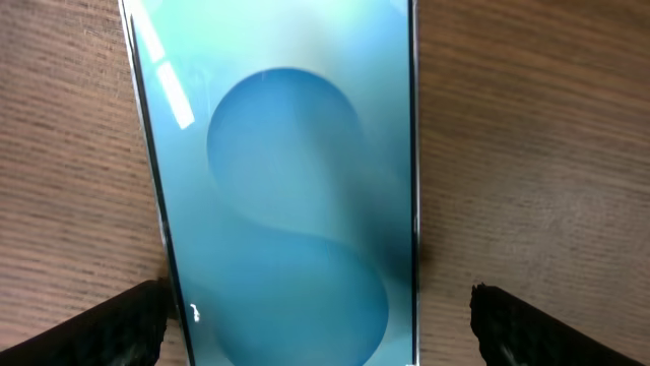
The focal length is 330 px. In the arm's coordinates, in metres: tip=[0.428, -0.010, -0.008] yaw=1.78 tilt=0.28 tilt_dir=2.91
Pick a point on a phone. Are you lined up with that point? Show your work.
Phone: at (276, 79)
Spot straight below the gripper: (320, 290)
Gap right in the picture ≈ -0.011 m
Gap up in the picture ≈ 0.062 m
Picture right, in the arm's axes = (cos(yaw), sin(yaw)) = (cos(1.78), sin(1.78)) = (-0.208, 0.978)
Picture up, in the arm's axes = (-sin(yaw), cos(yaw)) = (-0.978, -0.208)
Move = gap right · picture right + gap up · picture up = -0.011 · (-0.208, 0.978) + 0.062 · (-0.978, -0.208) = (-0.058, -0.024) m
New position = tip + move = (0.428, -0.010) + (-0.058, -0.024) = (0.370, -0.034) m
Length of the move = √((-0.058)² + (-0.024)²) = 0.063 m
Lined up (within 0.02 m)? 0.063 ≥ 0.02, so no
